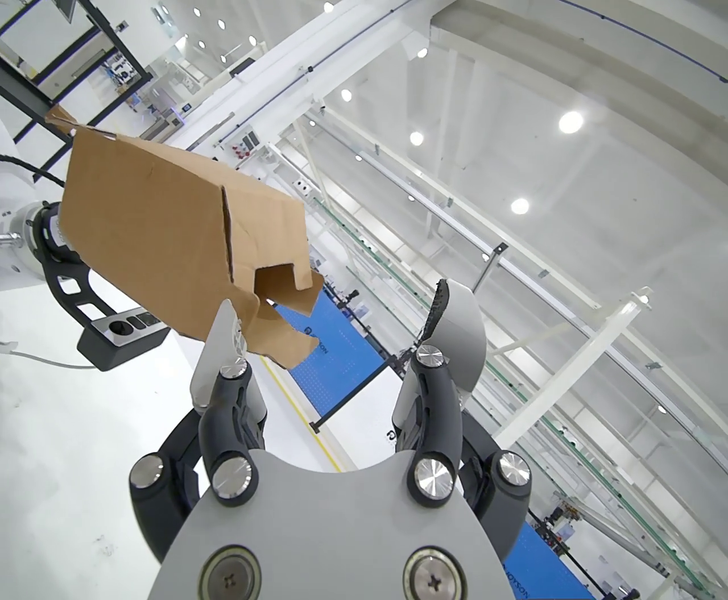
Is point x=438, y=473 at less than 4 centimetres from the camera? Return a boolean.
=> false
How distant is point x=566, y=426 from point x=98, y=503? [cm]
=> around 565.7 centimetres
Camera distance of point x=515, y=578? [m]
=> around 2.010 metres
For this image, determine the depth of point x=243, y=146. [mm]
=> around 3704 millimetres
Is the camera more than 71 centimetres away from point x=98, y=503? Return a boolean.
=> false
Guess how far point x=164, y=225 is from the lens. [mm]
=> around 143 millimetres
